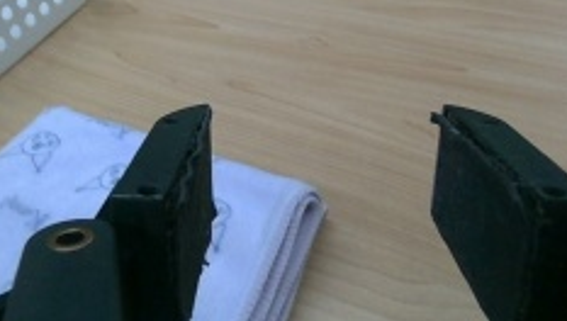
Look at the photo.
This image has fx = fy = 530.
Is the spot at pixel <546, 108> more than 30 in from where the picture was taken? (yes/no)
Answer: No
Estimate the true distance between the spot at pixel <115, 54> and the spot at pixel <100, 71>.
Answer: 0.7 in
Please tell me whether the spot at pixel <42, 27> or the spot at pixel <169, 254> is farther from the camera.
Answer: The spot at pixel <42, 27>
For this image, determine the depth of the spot at pixel <100, 71>.
Answer: 14.0 in
So is the spot at pixel <86, 83> further from the camera than 30 in, would you say? (yes/no)
Answer: No
